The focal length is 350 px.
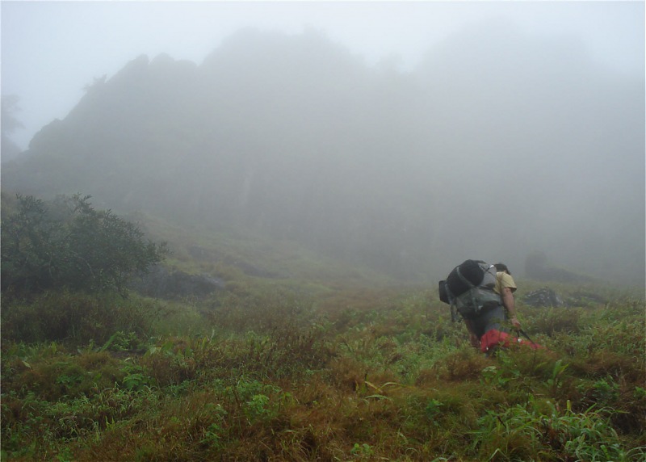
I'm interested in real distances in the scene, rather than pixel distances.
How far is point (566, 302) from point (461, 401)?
35.6ft

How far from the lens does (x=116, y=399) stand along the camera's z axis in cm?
400

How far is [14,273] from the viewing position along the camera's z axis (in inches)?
321

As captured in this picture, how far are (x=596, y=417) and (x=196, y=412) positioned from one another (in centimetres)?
345

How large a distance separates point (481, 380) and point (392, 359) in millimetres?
2378

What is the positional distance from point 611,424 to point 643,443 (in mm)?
236

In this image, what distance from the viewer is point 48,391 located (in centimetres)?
445

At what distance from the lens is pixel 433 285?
1905 cm

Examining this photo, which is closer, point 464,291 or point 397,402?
point 397,402

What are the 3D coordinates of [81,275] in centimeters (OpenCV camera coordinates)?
(-607, 111, 881)

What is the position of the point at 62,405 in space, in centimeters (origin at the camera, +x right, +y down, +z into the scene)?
(-294, 197, 394)

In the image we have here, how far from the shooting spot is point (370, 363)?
17.9 ft

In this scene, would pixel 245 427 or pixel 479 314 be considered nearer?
pixel 245 427

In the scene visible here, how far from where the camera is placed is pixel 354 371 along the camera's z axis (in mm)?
4477

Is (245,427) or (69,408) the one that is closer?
(245,427)

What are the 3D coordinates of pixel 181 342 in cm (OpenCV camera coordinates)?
(-254, 200, 627)

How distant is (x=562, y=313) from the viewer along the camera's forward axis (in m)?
7.38

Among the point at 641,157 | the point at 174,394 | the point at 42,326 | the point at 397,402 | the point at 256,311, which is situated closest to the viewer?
the point at 397,402

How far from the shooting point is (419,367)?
5.07 metres

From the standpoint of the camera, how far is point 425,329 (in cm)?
827

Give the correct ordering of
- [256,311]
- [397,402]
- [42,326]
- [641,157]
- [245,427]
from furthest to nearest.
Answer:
[641,157]
[256,311]
[42,326]
[397,402]
[245,427]

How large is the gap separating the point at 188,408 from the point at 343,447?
58.1 inches

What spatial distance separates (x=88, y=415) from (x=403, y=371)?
13.1ft
